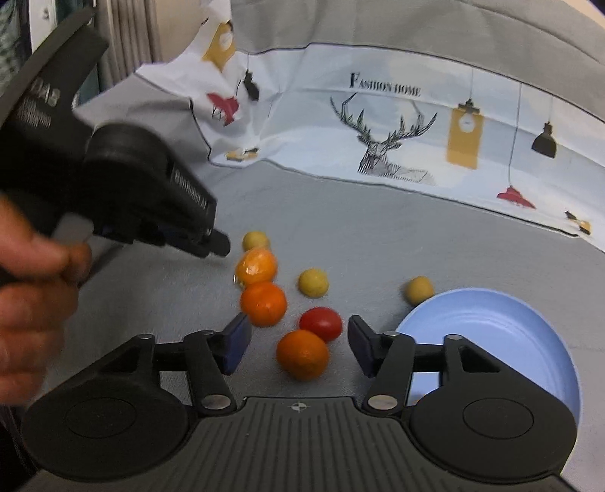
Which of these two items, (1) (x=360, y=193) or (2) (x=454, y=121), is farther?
(2) (x=454, y=121)

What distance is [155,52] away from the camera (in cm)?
66.8

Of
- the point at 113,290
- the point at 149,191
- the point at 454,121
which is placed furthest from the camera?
the point at 454,121

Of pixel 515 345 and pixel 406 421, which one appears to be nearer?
pixel 406 421

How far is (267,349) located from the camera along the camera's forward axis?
212 mm

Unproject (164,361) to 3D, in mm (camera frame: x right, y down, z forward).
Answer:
(-45, 36, 82)

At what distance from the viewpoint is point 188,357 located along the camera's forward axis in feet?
0.257

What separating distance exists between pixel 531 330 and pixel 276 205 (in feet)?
1.046

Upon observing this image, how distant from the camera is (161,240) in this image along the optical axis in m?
0.195

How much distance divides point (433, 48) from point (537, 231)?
33.8 centimetres

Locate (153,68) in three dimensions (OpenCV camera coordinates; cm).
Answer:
(-23.1, -29.2, 33.2)

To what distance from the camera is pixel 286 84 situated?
457 mm

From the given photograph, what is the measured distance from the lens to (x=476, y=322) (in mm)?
212

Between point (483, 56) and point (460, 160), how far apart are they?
203 millimetres

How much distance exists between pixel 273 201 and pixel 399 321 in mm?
213

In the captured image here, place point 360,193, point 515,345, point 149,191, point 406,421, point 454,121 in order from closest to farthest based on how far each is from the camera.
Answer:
point 406,421, point 149,191, point 515,345, point 360,193, point 454,121

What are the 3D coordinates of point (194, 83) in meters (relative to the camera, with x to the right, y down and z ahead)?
(-0.161, -0.262, 0.357)

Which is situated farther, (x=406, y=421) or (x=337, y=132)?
(x=337, y=132)

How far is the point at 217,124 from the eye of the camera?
41.4 cm

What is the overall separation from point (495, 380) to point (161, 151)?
5.63 inches

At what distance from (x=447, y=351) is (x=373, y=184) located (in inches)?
13.30

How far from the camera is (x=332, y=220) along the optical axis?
12.91 inches

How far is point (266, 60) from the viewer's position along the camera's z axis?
442 mm
